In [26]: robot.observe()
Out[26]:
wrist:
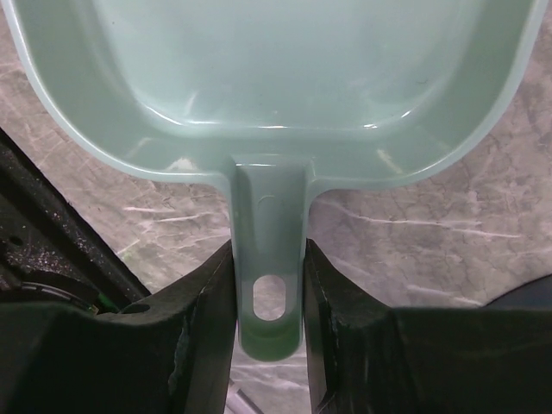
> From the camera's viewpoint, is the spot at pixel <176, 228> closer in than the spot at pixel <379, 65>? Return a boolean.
False
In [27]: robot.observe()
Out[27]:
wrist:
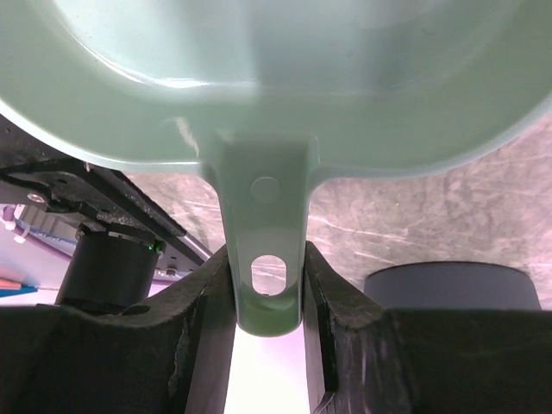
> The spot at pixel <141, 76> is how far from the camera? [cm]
10.9
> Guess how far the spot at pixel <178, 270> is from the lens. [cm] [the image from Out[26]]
18.2
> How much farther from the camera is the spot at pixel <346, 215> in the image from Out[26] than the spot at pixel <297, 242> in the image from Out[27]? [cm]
4.7
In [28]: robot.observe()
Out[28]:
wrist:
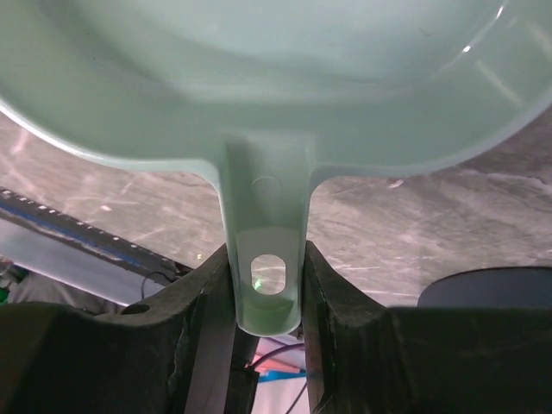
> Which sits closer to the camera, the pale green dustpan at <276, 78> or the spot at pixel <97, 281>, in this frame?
pale green dustpan at <276, 78>
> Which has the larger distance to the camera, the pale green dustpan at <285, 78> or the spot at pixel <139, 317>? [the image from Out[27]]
pale green dustpan at <285, 78>
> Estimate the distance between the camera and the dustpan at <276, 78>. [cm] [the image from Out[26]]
12.2
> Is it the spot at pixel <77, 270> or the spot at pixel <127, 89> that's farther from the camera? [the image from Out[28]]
spot at pixel <77, 270>
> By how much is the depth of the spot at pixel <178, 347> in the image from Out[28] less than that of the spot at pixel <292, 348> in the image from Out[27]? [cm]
43.5
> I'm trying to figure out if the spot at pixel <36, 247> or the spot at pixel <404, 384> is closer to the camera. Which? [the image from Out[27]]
spot at pixel <404, 384>
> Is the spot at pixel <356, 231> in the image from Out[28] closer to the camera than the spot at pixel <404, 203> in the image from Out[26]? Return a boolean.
False
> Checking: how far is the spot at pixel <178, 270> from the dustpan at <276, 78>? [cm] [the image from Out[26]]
11.4
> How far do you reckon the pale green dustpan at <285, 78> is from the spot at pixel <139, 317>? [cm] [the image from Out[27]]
8.6
